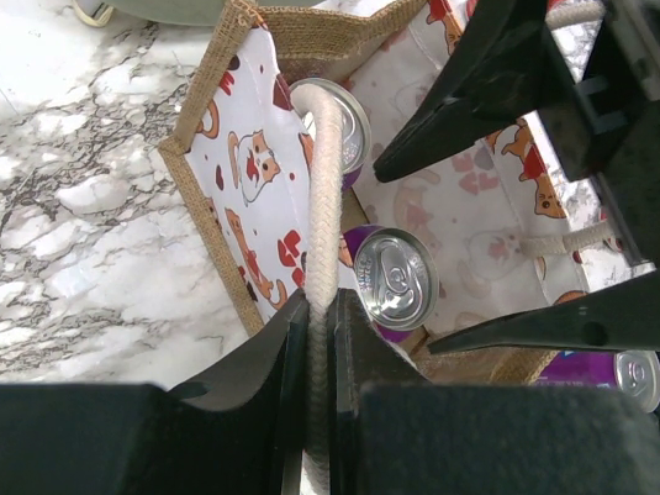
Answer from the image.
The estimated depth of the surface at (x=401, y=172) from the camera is 228 mm.
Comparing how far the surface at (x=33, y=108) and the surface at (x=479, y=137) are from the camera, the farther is the surface at (x=33, y=108).
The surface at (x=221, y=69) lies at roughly 228 mm from the camera.
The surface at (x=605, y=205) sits 187 mm from the camera.
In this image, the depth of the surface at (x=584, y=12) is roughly 191 mm.
